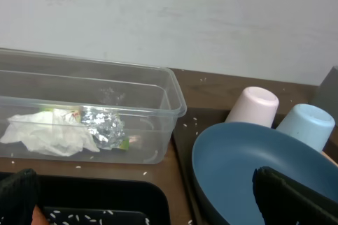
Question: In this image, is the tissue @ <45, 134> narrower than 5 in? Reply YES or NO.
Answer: YES

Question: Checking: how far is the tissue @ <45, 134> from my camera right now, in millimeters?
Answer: 269

